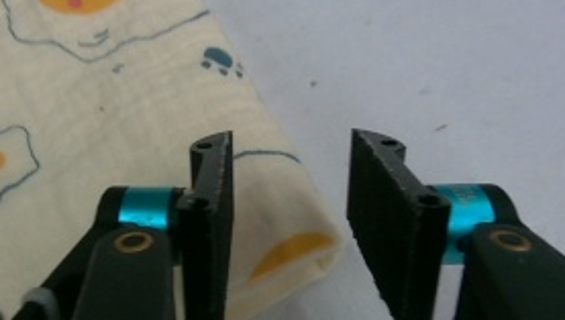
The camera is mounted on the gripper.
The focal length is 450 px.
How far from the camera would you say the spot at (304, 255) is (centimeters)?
around 10.6 centimetres
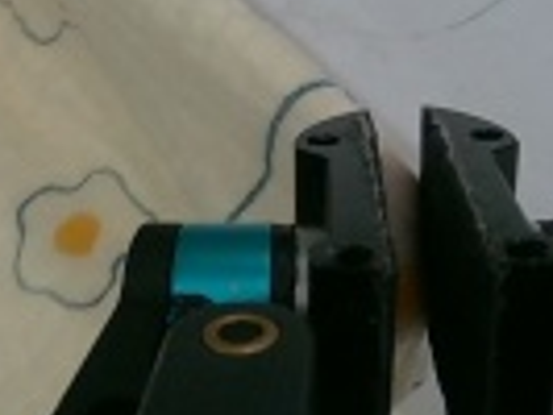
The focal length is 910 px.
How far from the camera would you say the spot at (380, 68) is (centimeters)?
around 18.0 centimetres
